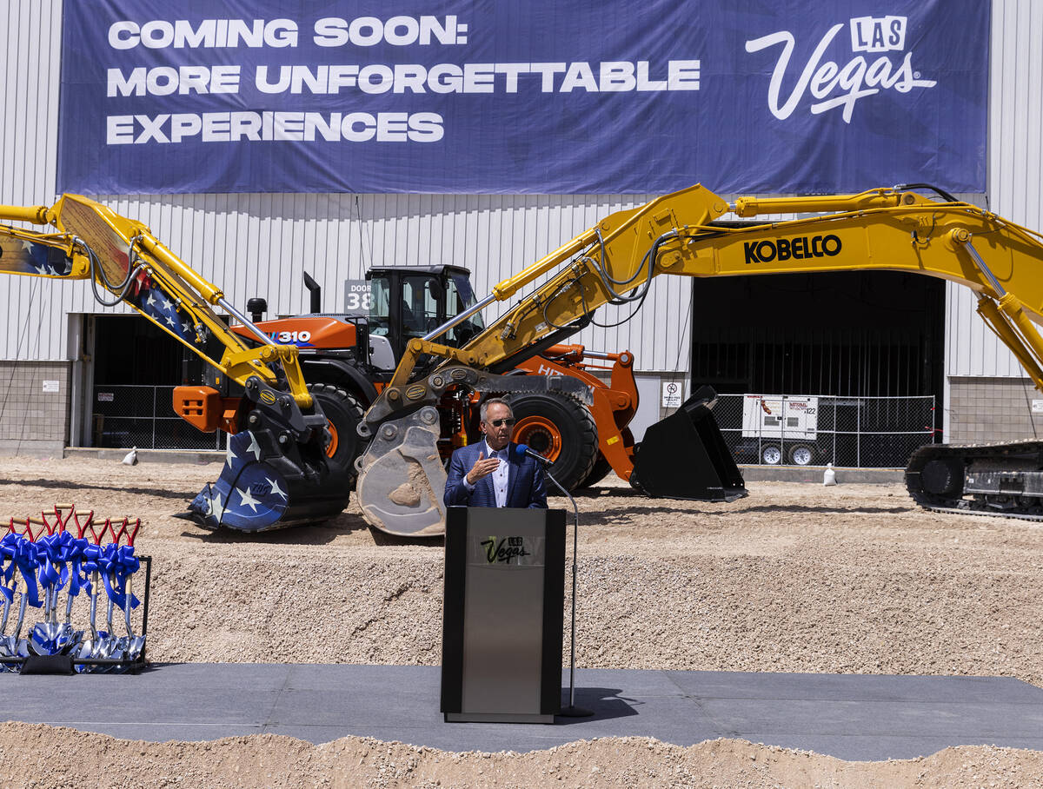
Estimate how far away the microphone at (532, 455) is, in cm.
605.1
